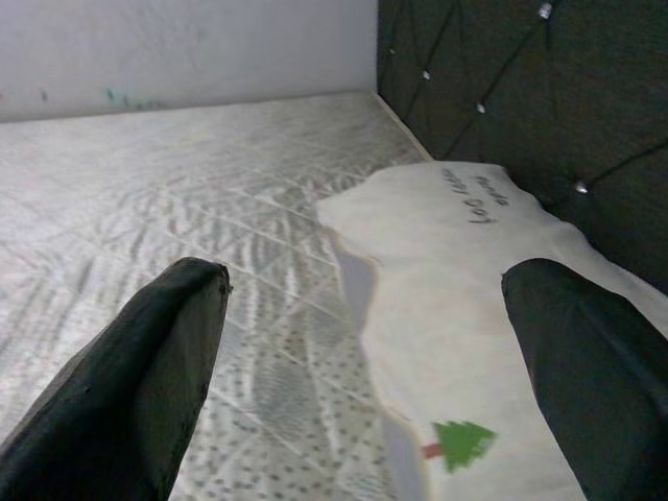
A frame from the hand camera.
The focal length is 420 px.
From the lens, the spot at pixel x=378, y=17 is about 1.265 m away.
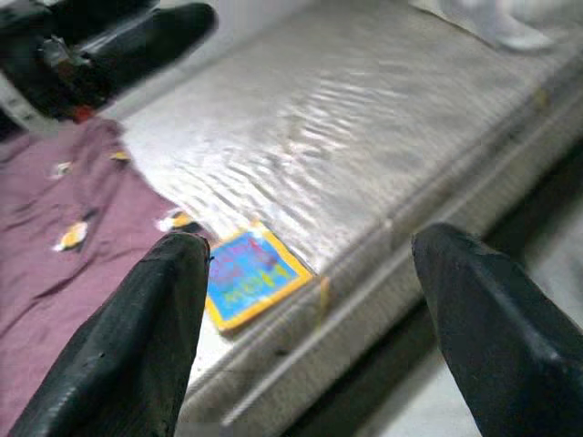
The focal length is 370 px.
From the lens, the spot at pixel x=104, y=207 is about 0.952 m away.
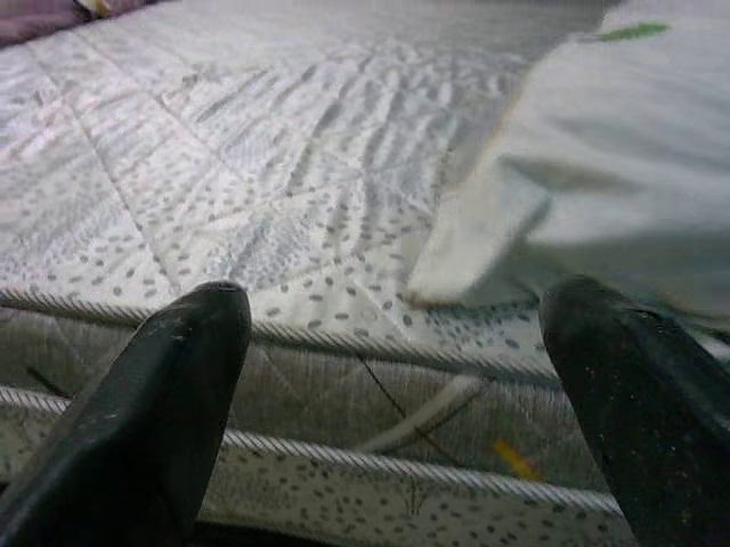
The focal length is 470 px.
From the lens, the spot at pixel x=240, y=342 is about 0.096 m away.
